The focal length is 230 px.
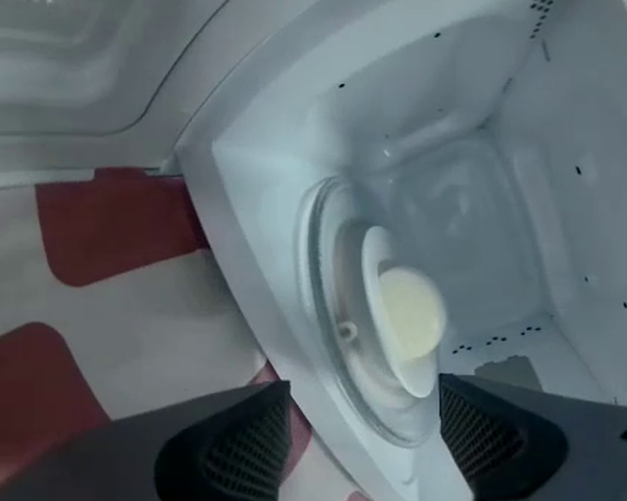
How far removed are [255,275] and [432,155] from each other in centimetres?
27.8

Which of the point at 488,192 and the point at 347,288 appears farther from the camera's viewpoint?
the point at 488,192

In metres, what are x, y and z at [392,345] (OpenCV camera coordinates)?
(0.052, 0.065, 0.139)

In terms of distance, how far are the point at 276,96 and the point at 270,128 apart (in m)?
0.023

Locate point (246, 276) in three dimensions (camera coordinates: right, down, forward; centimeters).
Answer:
(-3.1, 1.2, 10.5)

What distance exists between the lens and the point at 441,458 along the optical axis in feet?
0.431

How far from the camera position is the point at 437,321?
15.5 cm

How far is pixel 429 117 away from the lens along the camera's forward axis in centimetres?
21.0

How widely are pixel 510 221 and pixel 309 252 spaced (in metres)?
0.281

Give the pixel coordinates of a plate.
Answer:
(375,269)

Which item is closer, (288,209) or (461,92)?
(288,209)

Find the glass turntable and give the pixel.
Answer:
(329, 254)

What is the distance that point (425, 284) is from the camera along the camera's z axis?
0.162 meters

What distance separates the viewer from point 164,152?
9.8 cm

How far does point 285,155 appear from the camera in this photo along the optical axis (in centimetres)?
14.0

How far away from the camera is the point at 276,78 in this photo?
8.0 cm

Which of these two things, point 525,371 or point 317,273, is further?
point 525,371

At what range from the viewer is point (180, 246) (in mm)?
121

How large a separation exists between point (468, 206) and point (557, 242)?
0.121 metres
